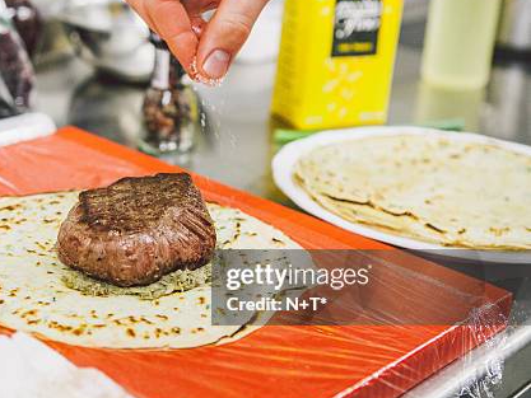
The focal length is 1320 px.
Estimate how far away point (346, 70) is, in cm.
127.4
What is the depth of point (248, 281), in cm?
93.1
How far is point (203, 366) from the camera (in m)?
0.83
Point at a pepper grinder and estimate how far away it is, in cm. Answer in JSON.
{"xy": [168, 106], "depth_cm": 120.1}
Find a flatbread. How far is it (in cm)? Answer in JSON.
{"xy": [73, 299], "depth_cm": 89.5}
